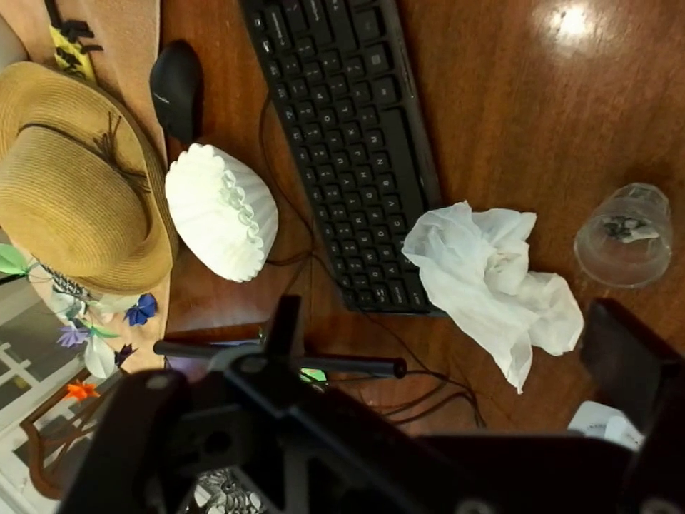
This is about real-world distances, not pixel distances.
Measured point to point, the spot at <188, 32> and the spot at <449, 361> are 41.6cm apart.
Relative to the camera, the spot at <21, 127> sits at a depth of 65.5cm.
The depth at the spot at <188, 32> is 51.1cm.
Measured from the camera, the spot at <449, 361> is 53.4cm away.
